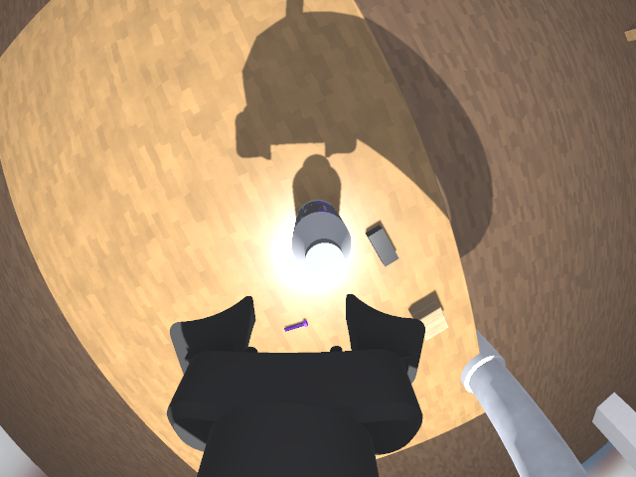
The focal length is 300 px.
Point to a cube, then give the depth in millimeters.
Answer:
(429, 317), 382 millimeters

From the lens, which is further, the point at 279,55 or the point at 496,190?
the point at 496,190

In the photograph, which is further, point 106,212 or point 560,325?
point 560,325

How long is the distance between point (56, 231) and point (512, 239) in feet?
4.944

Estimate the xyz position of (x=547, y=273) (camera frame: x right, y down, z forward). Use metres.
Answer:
(1.147, 0.177, 1.173)

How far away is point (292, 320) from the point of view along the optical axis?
16.50 inches

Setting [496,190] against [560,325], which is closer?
[496,190]

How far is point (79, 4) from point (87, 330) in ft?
1.935

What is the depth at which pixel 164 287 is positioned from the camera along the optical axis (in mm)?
401

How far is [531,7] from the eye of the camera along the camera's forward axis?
0.844 m

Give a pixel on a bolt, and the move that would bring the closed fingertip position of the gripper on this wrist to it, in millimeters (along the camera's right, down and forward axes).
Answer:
(296,326), offset (-20, 87, 249)

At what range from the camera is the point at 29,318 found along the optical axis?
1149mm

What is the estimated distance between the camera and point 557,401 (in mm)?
1460

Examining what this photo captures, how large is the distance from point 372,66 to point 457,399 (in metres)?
0.596

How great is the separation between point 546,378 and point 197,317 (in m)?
2.062

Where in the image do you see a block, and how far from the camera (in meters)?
(382, 245), 0.374 meters

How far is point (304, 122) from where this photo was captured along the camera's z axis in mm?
353

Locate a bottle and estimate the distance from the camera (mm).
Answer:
(321, 250), 222 mm

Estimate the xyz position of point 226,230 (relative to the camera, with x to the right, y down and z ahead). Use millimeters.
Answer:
(-122, -11, 383)

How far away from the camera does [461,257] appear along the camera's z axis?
112.9 centimetres

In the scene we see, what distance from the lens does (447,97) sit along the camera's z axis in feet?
3.179
